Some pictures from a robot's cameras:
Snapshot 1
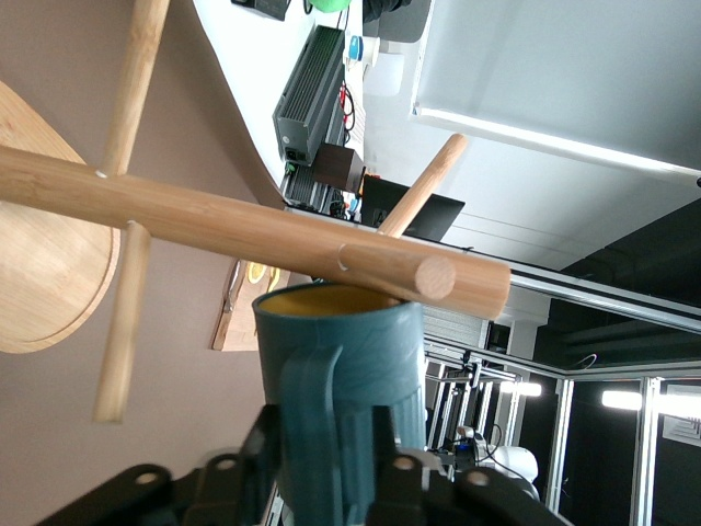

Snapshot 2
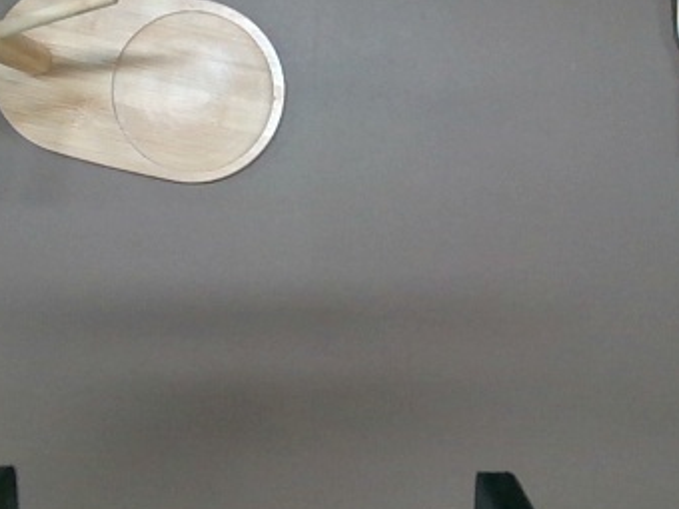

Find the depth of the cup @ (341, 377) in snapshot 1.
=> ~15.7 cm
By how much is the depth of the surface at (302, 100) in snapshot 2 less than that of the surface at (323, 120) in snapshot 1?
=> 23.7 cm
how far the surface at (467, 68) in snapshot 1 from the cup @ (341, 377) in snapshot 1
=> ~309.0 cm
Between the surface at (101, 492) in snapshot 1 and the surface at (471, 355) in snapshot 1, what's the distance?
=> ~192.3 cm
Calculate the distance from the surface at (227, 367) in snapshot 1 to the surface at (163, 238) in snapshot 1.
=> ~65.1 cm
